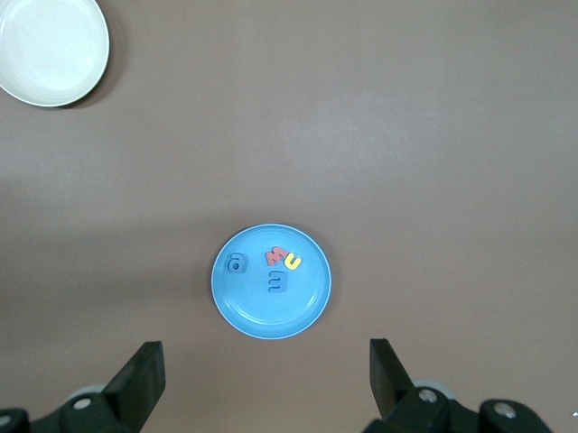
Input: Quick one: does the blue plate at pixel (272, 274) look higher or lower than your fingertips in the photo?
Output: higher
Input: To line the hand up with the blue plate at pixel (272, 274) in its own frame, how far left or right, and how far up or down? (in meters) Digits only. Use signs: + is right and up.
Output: -0.017, -0.085
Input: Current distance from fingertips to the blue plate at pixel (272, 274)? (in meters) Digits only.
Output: 0.430
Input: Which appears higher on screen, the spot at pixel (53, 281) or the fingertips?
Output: the spot at pixel (53, 281)
